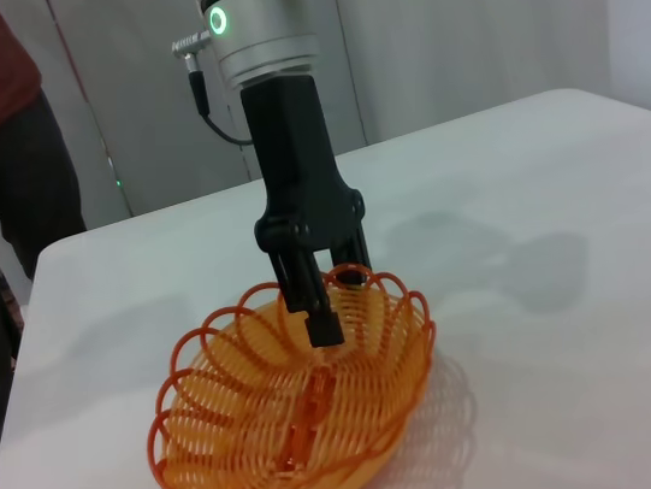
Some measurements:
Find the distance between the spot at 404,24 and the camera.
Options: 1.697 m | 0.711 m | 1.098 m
1.697 m

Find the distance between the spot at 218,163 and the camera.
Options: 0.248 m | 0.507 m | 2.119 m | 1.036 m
2.119 m

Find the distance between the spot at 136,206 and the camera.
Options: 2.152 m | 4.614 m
2.152 m

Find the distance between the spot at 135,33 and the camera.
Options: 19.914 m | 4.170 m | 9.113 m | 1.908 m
1.908 m

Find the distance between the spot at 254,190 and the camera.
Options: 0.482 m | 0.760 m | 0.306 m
0.760 m

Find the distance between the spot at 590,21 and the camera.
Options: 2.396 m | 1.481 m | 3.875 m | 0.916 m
0.916 m

